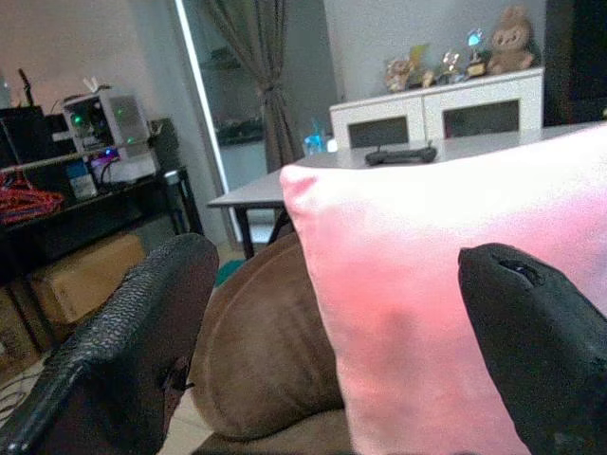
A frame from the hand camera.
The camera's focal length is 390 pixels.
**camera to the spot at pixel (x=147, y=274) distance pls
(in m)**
The spot at pixel (x=147, y=274) sits about 0.071 m away.

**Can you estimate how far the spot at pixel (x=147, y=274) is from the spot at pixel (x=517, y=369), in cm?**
Around 7.4 cm, point to point.

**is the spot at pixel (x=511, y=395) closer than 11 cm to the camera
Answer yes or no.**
yes

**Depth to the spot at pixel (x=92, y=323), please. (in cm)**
Close to 6.4 cm.

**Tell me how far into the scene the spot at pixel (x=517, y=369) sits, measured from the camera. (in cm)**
Its depth is about 7.7 cm.

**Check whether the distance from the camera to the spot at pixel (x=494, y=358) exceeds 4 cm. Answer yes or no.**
yes

